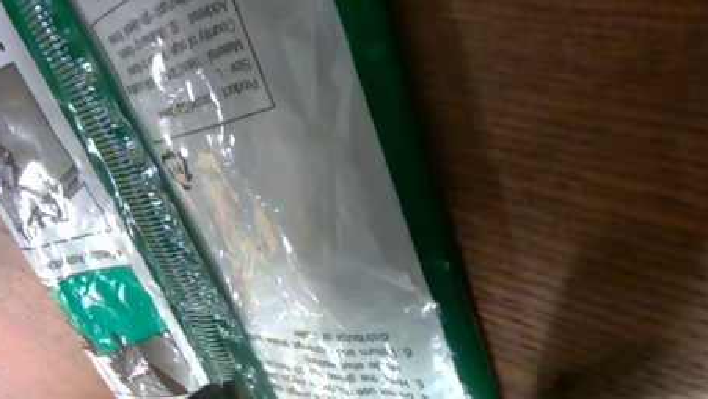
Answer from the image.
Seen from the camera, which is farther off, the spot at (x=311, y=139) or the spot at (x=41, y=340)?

spot at (x=41, y=340)

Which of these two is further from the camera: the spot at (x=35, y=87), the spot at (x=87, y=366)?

spot at (x=87, y=366)

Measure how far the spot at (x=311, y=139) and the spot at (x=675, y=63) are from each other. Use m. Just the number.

0.050

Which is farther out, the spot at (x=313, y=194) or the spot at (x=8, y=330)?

spot at (x=8, y=330)

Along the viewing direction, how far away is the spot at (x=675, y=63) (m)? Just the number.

0.061

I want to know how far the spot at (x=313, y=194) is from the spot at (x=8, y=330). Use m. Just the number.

0.227

